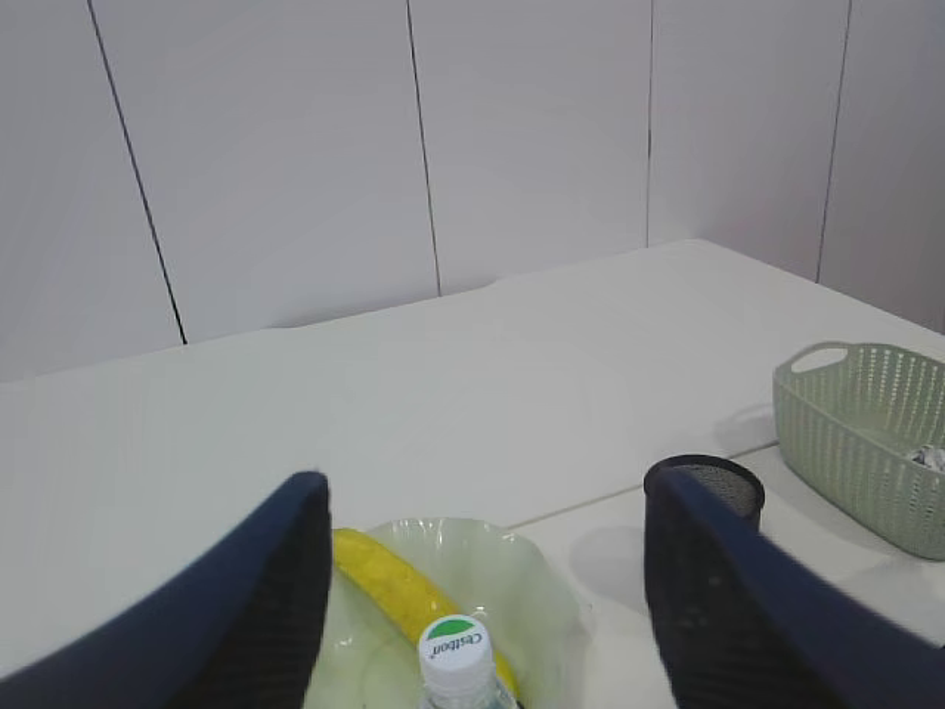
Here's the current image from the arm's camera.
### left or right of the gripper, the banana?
Left

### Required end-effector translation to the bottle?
Left by 1.0 cm, then down by 17.2 cm, then forward by 13.8 cm

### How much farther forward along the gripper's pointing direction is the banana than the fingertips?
32.6 cm

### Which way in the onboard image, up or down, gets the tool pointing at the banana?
Down

